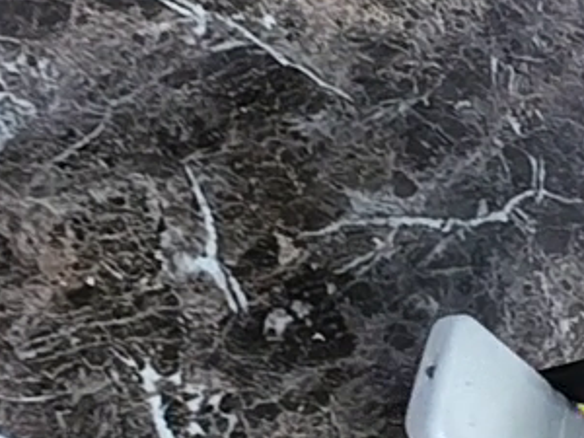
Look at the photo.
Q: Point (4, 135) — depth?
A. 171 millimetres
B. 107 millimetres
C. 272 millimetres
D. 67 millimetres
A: C
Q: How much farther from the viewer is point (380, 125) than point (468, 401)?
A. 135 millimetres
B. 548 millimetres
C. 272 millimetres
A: A
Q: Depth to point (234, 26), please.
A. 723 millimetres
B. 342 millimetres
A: B
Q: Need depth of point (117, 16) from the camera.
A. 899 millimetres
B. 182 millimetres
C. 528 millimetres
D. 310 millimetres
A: D
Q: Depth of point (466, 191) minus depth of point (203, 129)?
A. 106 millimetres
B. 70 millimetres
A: B
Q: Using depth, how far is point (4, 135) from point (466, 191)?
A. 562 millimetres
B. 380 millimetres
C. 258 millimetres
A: C
